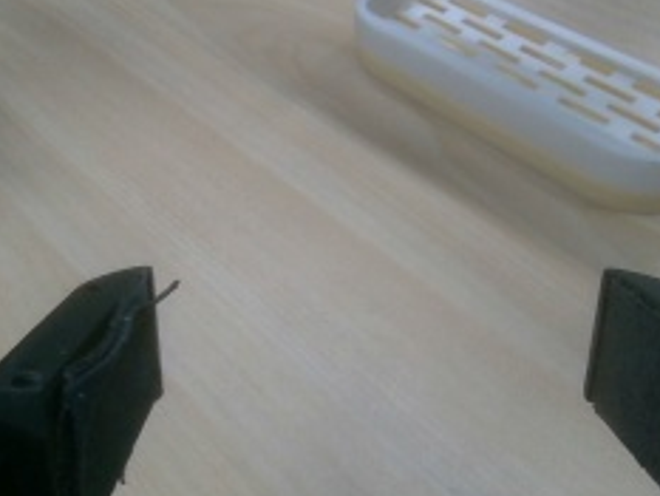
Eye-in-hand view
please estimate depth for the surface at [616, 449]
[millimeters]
170 mm.
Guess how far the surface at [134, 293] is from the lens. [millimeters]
88 mm.
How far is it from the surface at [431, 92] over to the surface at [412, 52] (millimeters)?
18 mm.
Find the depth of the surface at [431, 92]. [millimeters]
256 mm.
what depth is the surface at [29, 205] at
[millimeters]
241 mm.
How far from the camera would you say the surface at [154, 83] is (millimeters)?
287 mm.
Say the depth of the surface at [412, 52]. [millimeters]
252 mm.
